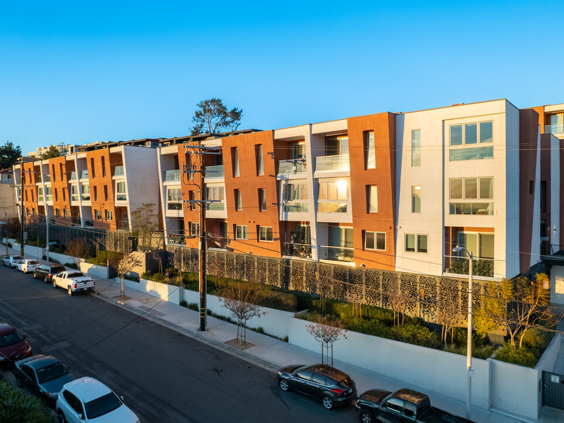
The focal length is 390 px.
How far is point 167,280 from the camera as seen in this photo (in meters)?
34.0

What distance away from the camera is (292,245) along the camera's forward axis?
95.3ft

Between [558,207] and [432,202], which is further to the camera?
[558,207]

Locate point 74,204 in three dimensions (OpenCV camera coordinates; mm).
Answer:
(-28261, -923, 54218)

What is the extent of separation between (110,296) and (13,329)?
12.4m

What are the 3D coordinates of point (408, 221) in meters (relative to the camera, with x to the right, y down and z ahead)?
(7.27, 0.59, 22.50)

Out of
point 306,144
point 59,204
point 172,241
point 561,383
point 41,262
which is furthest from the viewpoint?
point 59,204

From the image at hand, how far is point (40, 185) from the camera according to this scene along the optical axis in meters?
63.2

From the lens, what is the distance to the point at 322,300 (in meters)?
24.9

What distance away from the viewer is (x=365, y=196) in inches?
953

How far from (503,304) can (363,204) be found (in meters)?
9.47

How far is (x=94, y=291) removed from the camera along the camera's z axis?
34728 mm

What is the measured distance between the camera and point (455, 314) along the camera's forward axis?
1993 cm

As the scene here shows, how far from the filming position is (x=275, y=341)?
23932 mm

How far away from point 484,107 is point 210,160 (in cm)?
2428

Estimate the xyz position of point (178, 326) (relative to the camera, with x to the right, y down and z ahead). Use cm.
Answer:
(-687, 766, 2630)

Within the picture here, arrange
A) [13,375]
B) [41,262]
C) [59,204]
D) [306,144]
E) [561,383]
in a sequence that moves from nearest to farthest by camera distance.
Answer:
[561,383] → [13,375] → [306,144] → [41,262] → [59,204]

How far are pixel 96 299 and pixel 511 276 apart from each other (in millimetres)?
30177

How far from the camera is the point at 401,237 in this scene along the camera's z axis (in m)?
22.8

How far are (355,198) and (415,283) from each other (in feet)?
20.4

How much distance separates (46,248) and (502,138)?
52359 millimetres

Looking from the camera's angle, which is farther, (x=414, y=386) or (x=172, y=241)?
(x=172, y=241)

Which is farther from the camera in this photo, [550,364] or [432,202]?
[432,202]
